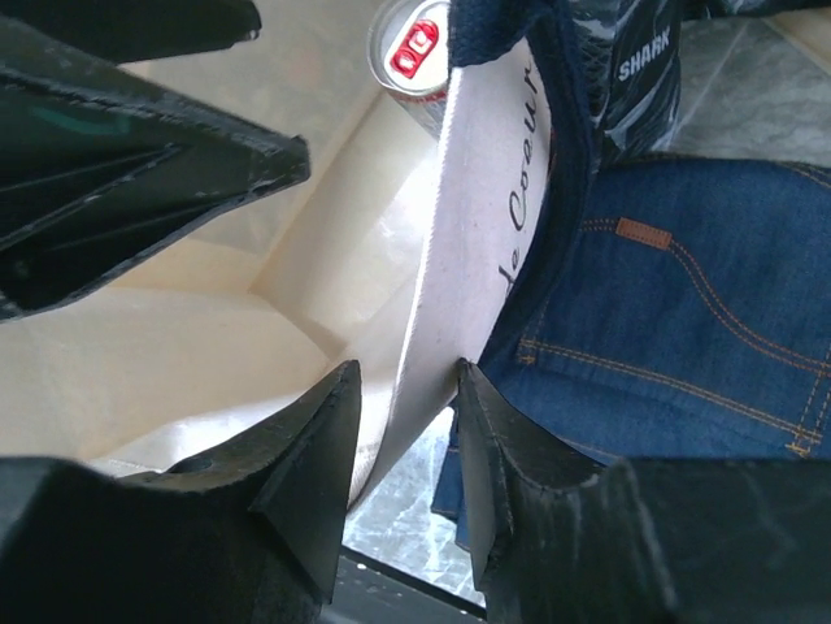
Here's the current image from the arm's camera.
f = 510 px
[request] How far must the jaws travel forward to reach the level of the can?
[reply] 15.4 centimeters along the approach axis.
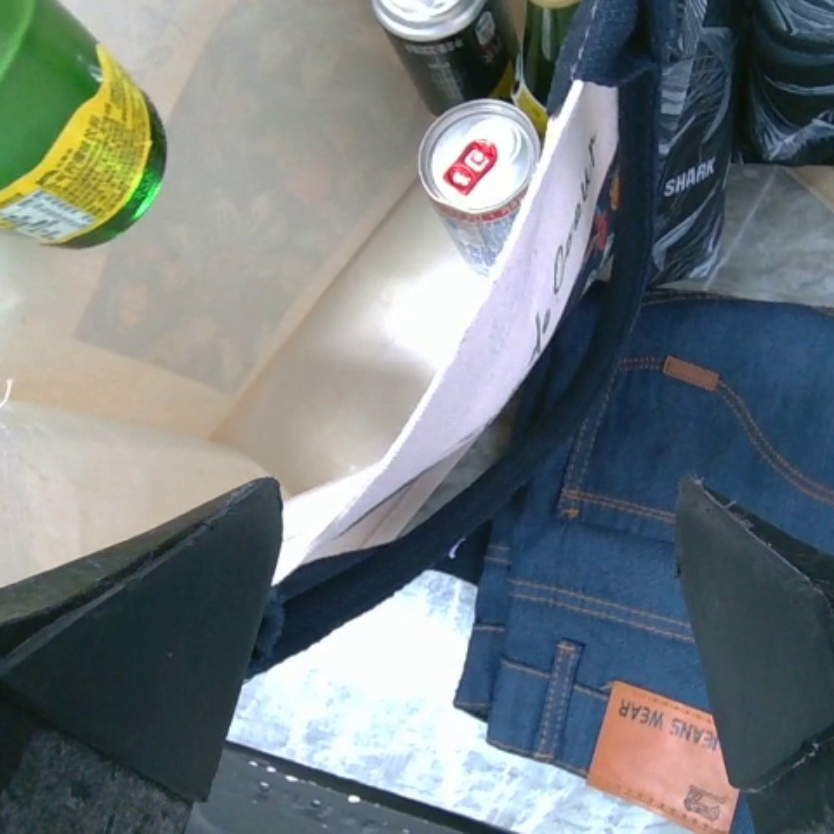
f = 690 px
[request] How far must the jaws travel forward to reach the level of the silver-topped can located at (478, 155)?
[reply] 18.3 centimeters along the approach axis.
